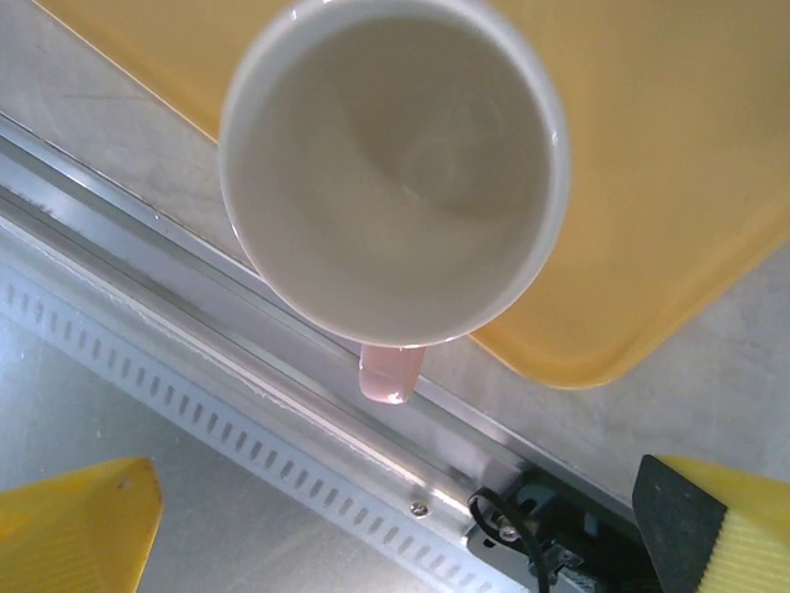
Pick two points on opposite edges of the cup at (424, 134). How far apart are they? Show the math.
Physical span: about 8.0 cm
Edges: (263, 275), (528, 44)
Span in pixels = sqrt((528 - 263)^2 + (275 - 44)^2) = 352 px
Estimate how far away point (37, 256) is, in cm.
28.6
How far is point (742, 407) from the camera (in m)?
0.21
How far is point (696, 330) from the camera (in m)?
0.20
